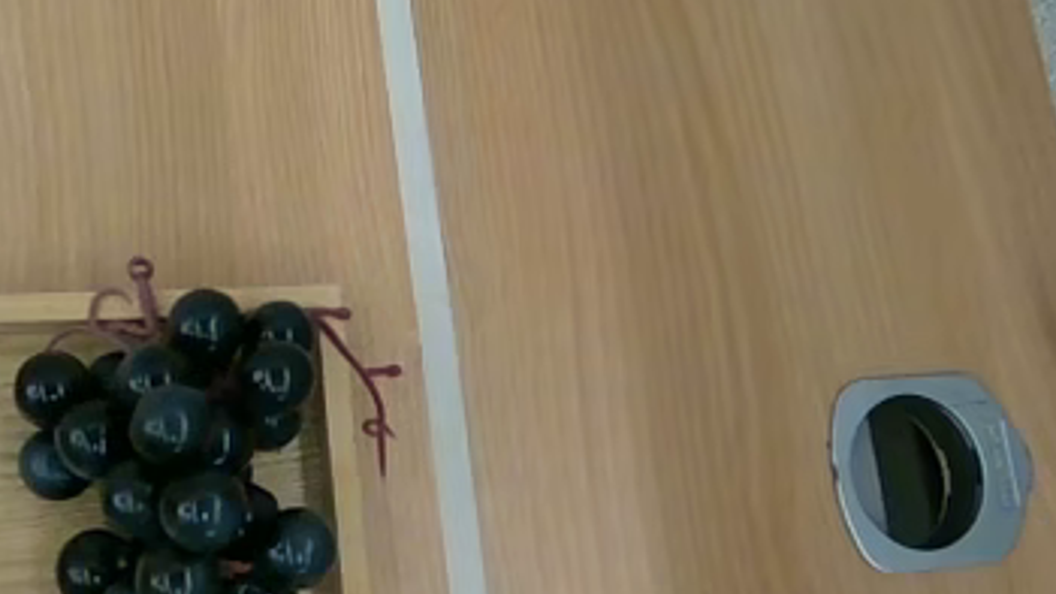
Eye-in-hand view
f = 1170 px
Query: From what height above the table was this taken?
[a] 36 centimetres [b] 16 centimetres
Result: a
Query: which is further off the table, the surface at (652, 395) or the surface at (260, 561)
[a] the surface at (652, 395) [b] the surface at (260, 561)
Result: b
